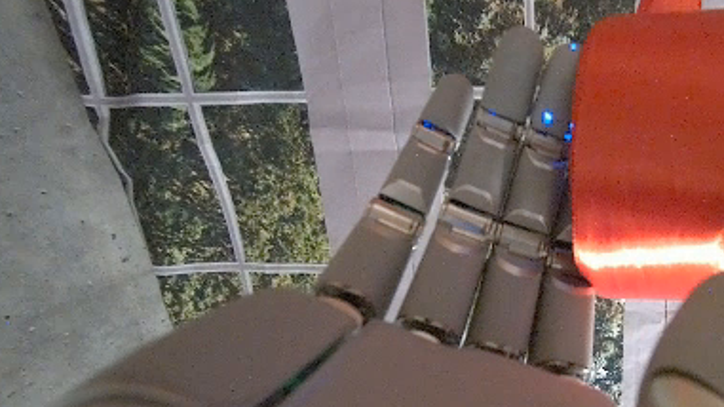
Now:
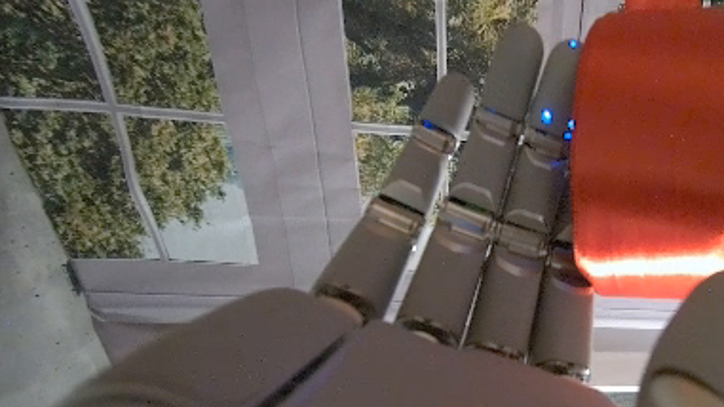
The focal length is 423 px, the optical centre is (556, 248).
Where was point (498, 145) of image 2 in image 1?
moved
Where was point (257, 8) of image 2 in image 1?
[364, 168]
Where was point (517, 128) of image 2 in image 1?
moved
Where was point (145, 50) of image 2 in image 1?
[270, 215]
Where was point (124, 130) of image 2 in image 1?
[250, 284]
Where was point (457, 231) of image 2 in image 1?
moved
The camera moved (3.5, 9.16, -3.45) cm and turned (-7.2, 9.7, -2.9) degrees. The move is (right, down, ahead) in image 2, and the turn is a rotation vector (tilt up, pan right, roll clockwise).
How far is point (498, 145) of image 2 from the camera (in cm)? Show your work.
Match in image 1: it moved, so can't triangulate
Depth ≈ 11.8 cm
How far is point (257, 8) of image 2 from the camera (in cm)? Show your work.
Match in image 1: (364, 168)
Lens distortion: small, but non-square pixels can throw off triangulation
Depth ≈ 49.2 cm
